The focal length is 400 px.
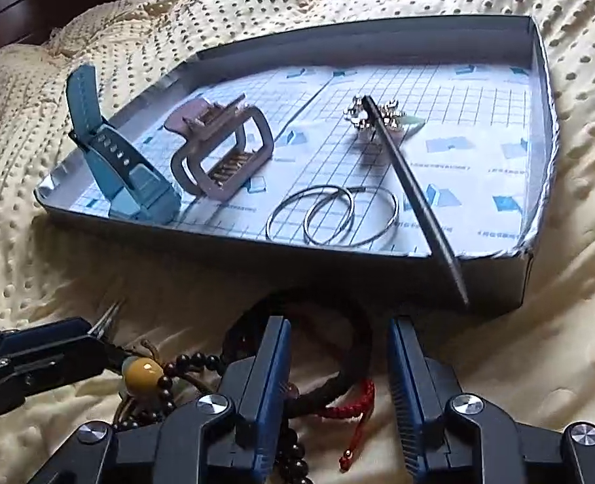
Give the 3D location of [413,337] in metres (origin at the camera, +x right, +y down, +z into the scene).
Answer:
(0.031, 0.026, 0.103)

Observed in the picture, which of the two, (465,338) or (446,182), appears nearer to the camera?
(465,338)

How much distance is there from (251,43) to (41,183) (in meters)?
0.238

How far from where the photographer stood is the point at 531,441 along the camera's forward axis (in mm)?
68

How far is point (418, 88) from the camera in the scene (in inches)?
9.80

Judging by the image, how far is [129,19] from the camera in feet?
2.350

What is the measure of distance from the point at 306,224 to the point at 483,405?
12.9cm

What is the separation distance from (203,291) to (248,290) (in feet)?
0.079

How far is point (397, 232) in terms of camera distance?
6.59 inches

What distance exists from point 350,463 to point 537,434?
0.053m

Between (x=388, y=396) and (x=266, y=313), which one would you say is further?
(x=266, y=313)

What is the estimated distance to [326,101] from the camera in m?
0.277

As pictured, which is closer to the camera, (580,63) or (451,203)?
(451,203)

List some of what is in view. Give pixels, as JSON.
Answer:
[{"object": "dark cord bracelet", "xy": [367, 348]}, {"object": "red knotted cord", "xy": [368, 400]}]

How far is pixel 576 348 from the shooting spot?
0.099 meters

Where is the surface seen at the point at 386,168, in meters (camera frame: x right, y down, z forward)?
(0.046, -0.038, 0.202)

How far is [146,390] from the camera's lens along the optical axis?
134 millimetres

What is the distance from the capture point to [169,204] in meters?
0.226
